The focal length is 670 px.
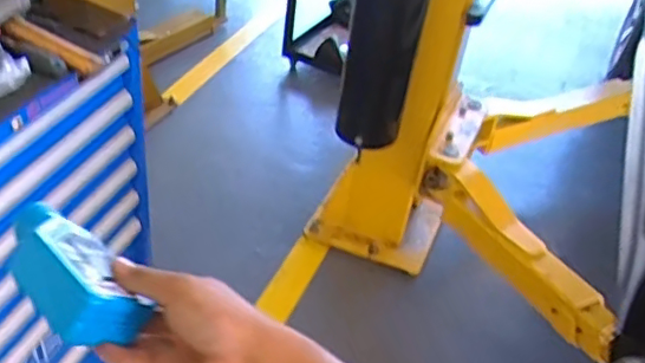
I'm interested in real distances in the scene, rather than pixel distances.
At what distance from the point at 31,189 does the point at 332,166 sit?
143.1cm

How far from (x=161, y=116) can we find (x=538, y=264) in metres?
1.49

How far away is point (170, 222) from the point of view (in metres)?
2.11

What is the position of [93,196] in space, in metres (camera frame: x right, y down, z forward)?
(-0.429, 0.029, 1.245)

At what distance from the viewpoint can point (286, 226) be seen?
215.3 cm

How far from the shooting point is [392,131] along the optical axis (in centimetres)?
175.4

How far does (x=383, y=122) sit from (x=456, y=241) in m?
0.51

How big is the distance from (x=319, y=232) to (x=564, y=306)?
77.9 cm

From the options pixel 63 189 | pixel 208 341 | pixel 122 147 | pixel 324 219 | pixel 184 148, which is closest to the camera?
pixel 208 341

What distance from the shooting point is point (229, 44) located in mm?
2914

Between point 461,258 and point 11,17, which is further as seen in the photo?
point 461,258

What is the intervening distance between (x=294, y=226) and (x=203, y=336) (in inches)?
67.53

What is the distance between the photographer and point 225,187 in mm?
2222

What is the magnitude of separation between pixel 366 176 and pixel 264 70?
3.154 ft

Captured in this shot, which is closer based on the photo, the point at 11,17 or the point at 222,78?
the point at 11,17

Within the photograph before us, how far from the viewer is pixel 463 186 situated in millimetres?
1838

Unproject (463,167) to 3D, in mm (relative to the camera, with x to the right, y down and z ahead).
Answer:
(383, -36, 1874)

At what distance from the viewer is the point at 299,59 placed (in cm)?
288.0

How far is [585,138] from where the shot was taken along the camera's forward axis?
207.2cm

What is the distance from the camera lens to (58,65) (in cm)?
98.6

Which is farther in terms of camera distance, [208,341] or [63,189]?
[63,189]

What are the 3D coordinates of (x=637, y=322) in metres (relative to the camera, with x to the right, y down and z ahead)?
(0.614, 0.276, 1.335)

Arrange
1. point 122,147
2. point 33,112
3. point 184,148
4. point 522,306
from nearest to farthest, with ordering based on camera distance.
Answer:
point 33,112 → point 122,147 → point 522,306 → point 184,148
